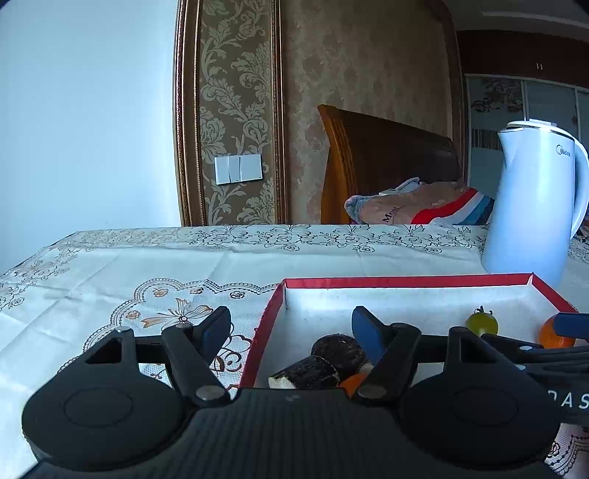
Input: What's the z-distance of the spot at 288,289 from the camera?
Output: 27.3 centimetres
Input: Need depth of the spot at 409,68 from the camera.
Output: 155.7 centimetres
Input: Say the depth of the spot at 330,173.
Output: 115.9 centimetres
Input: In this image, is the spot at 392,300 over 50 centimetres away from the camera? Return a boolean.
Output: false
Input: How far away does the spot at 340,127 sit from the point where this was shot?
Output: 111.3 centimetres
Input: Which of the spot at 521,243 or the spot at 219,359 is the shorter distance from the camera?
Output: the spot at 219,359
